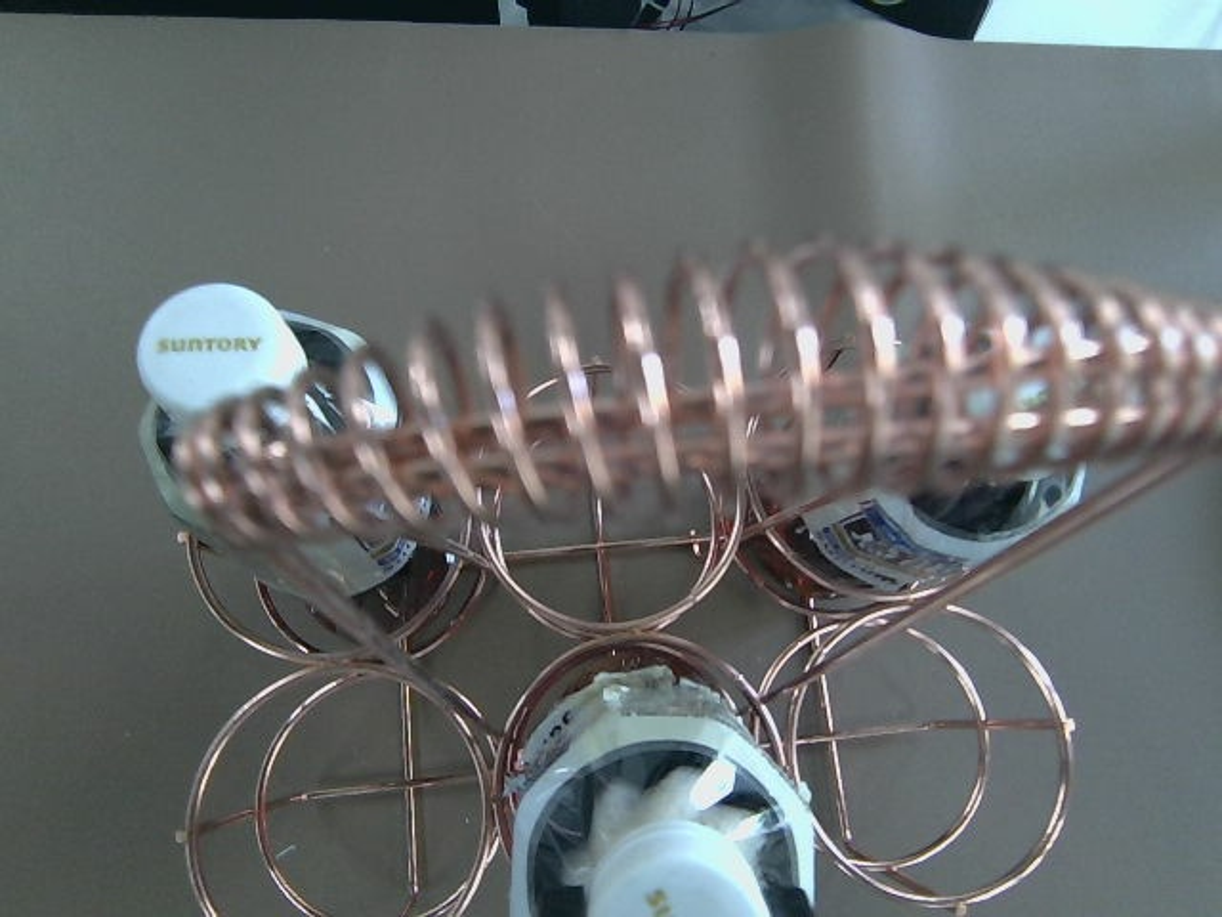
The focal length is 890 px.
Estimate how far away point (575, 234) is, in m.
0.43
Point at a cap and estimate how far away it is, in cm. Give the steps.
Location: (218, 342)
Endpoints: (138, 369), (285, 321)
Apparent span = √((285 − 138)² + (369 − 321)²) = 155 px
True span ≈ 3.0 cm
Depth = focal length × true span / apparent span = 890 × 3.0 / 155 = 17.2 cm
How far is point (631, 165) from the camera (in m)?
0.44
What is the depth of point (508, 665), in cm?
37.7
